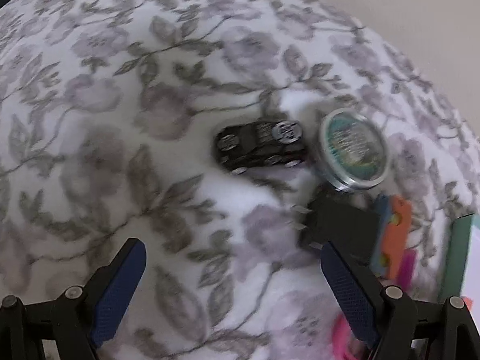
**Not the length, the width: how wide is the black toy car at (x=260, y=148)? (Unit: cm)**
About 3.5 cm.

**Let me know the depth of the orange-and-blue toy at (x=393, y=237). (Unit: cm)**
About 16.7 cm.

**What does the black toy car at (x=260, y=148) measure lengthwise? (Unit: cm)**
About 6.6 cm.

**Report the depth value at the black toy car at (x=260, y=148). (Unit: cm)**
About 17.3 cm.

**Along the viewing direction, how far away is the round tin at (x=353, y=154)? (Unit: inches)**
About 6.9 in.

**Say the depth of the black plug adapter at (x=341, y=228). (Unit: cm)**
About 15.7 cm.

